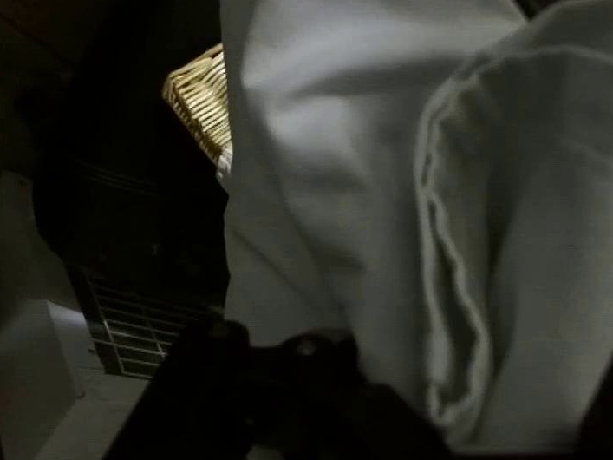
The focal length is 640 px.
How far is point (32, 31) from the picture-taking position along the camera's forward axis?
87.2 centimetres

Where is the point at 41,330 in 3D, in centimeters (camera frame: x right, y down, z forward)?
(-32.4, 12.3, 80.0)

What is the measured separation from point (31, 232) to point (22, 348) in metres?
0.170

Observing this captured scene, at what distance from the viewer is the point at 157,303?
0.991m

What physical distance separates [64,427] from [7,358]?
0.155 m

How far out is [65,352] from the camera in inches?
30.06

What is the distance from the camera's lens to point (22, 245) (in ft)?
2.898

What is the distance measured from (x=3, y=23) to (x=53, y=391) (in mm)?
478

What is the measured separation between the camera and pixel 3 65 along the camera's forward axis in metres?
0.879

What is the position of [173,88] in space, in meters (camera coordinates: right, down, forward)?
(-0.122, -0.131, 0.596)

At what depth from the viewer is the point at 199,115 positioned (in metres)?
0.566

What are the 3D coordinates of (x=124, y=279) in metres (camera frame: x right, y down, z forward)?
(-0.211, 0.058, 0.753)

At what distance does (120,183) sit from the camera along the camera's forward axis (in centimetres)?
67.9

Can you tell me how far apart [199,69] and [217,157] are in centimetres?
10.3

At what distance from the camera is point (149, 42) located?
0.625 meters

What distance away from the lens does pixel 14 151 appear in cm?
96.4
